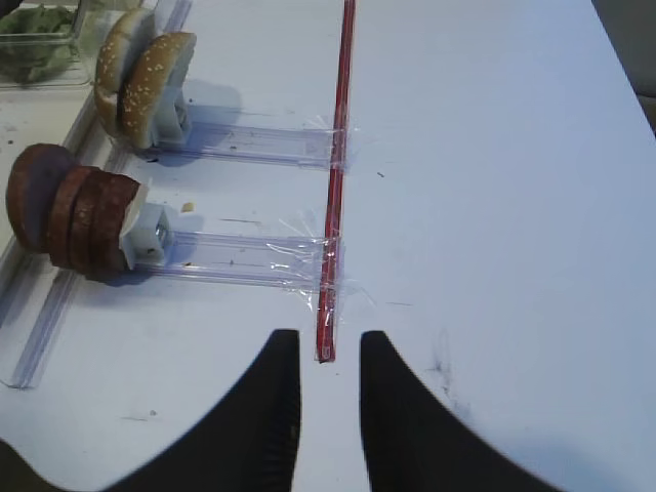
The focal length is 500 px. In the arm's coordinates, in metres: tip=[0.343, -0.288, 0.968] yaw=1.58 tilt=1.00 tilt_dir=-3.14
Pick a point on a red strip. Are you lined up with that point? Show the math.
Red strip: pixel (334, 185)
Going straight down, the gripper lands at: (322, 477)
Offset right in the picture ≈ 0.008 m
Offset up in the picture ≈ 0.210 m
Picture right, in the arm's axes = (cos(yaw), sin(yaw)) = (cos(1.58), sin(1.58)) = (-0.009, 1.000)
Picture up, in the arm's axes = (-sin(yaw), cos(yaw)) = (-1.000, -0.009)
Move = offset right · picture right + offset up · picture up = 0.008 · (-0.009, 1.000) + 0.210 · (-1.000, -0.009) = (-0.210, 0.006) m
Goal = tip + move = (0.343, -0.288) + (-0.210, 0.006) = (0.133, -0.282) m
Distance to move = √((-0.210)² + 0.006²) = 0.210 m
Lined up (within 0.02 m)? 0.210 ≥ 0.02, so no
